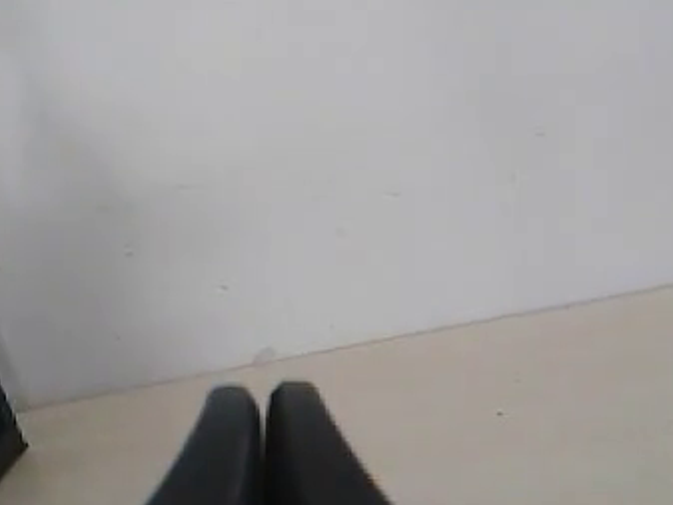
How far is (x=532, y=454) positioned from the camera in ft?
1.878

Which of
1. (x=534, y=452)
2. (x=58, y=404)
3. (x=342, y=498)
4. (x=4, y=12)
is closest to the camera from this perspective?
(x=342, y=498)

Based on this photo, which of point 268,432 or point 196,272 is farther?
point 196,272

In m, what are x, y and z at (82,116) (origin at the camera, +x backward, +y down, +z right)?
(-0.693, -0.097, -0.182)

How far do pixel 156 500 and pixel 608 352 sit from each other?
23.59 inches

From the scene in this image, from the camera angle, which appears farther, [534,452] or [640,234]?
[640,234]

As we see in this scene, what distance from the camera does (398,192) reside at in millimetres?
707

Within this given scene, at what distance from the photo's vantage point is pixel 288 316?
746 millimetres

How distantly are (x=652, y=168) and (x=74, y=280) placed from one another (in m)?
0.426

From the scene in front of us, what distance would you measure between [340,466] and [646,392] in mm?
538

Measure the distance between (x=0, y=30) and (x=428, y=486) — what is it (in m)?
0.420

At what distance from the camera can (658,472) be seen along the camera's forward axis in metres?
0.527

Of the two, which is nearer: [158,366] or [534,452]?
[534,452]

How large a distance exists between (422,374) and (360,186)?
13.8cm

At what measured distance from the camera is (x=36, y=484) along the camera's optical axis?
69.3 cm

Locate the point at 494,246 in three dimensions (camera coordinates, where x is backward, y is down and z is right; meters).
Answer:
(-0.720, -0.005, 0.113)

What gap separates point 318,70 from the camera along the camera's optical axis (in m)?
0.676

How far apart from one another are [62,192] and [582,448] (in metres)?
0.399

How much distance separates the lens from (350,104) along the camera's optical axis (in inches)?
26.93

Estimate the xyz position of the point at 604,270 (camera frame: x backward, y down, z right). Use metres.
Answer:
(-0.724, 0.012, 0.191)

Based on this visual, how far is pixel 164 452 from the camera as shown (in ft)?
2.233

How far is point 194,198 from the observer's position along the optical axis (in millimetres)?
712

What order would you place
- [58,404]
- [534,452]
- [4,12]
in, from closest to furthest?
[534,452] → [4,12] → [58,404]
